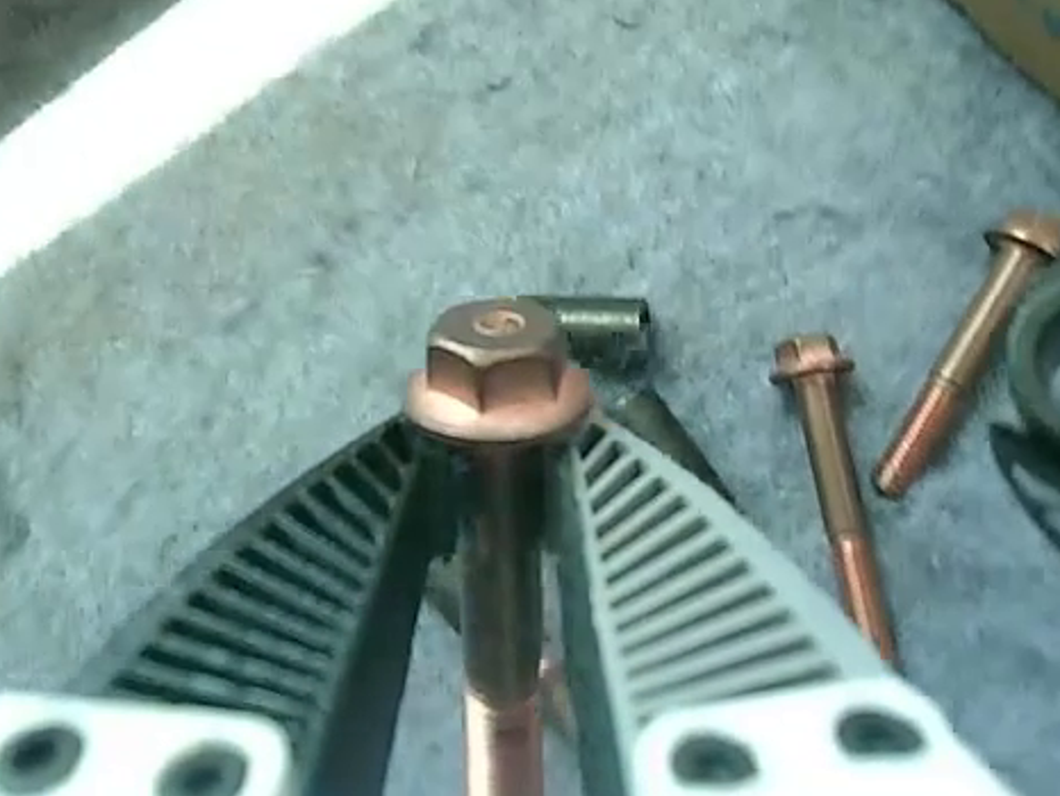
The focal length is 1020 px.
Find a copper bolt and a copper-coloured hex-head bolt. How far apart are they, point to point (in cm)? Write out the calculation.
Copper bolt: at (813, 362), depth ≈ 24.4 cm
Copper-coloured hex-head bolt: at (1033, 237), depth ≈ 24.1 cm
Difference across the image ≈ 5.9 cm
Depth difference = 24.4 - 24.1 = 0.3 cm
Total distance = √(difference across the image² + depth difference²) = √(5.9² + 0.3²) = 5.9 cm
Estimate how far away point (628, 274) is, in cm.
27.8
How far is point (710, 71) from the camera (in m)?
0.291
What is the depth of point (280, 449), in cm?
28.8
